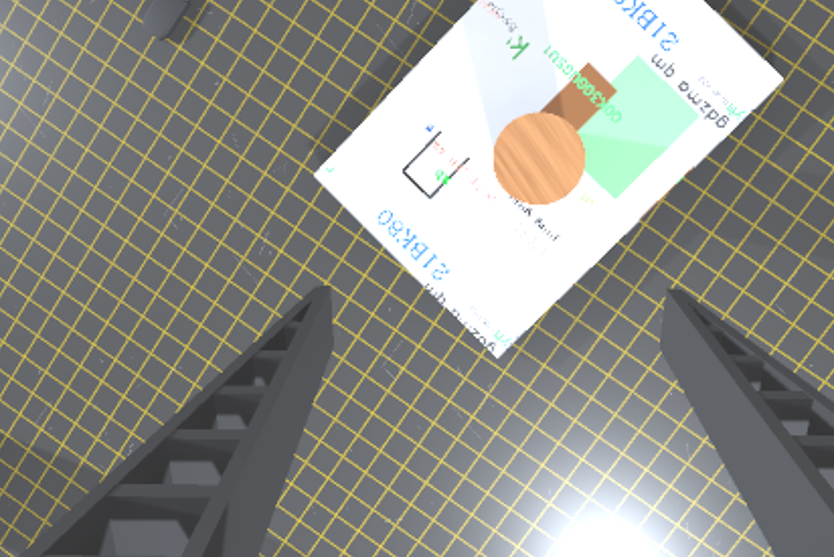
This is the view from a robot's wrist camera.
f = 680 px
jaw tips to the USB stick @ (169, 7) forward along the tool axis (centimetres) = 26.6
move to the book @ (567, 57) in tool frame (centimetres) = right: 5.0 / up: 4.8 / forward: 23.0
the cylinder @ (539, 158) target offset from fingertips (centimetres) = right: 2.6 / up: 1.0 / forward: 14.1
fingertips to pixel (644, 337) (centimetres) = 25.2
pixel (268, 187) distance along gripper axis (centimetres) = 24.2
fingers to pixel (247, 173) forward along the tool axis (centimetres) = 24.5
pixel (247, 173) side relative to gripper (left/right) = left
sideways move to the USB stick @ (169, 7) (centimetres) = left: 18.5
